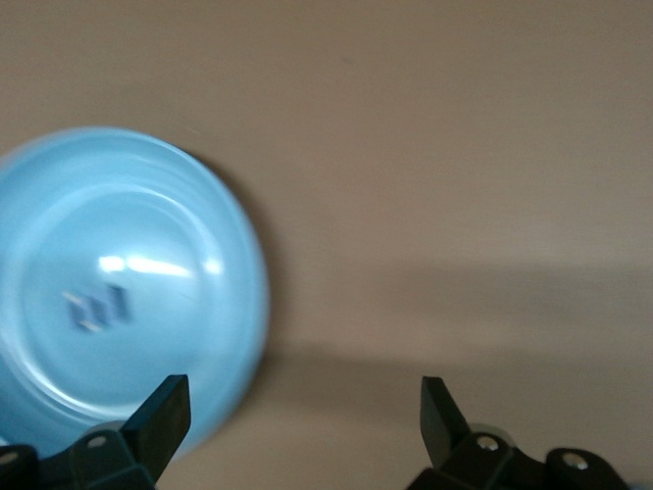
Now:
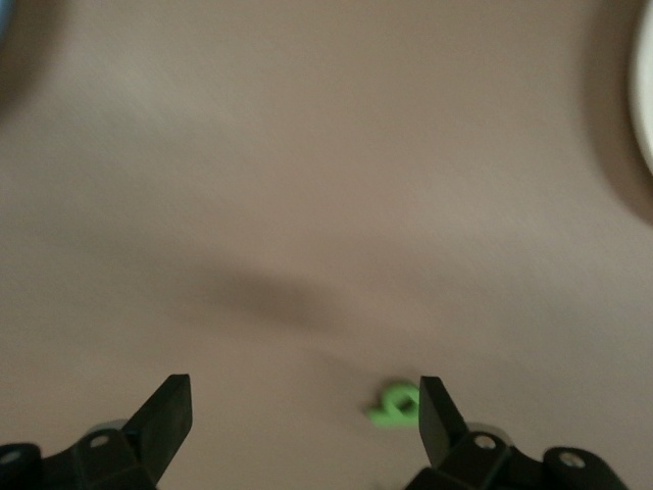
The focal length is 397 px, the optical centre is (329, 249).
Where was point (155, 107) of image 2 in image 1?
[378, 340]
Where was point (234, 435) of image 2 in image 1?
out of view
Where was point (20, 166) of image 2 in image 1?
[277, 427]
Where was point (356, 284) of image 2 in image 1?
[609, 441]
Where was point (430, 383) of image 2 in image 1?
on the gripper
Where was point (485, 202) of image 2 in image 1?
out of view
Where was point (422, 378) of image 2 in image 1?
on the gripper
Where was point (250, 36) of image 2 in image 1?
[439, 256]
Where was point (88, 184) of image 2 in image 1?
[337, 424]
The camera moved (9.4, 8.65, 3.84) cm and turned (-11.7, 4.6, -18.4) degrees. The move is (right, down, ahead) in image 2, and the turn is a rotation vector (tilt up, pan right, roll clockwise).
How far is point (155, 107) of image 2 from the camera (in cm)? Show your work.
In image 1: (378, 340)
Lens distortion: small
Without the rotation = (378, 340) rotated by (11.7, -4.6, 18.4) degrees = (328, 264)
Disparity in x = 328 - 155 = 173 px
Pixels from centre = 328 - 329 = -1 px
Depth = (focal length * move right - pixels from centre * move ahead) / disparity = (397 * 9.4 - (-1) * 3.84) / 173 = (3731.8 - (-3.84)) / 173 = 3735.64 / 173 = 21.6 cm
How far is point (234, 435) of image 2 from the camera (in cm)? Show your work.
In image 1: out of view, so can't triangulate
Depth by eye ≈ 24.1 cm
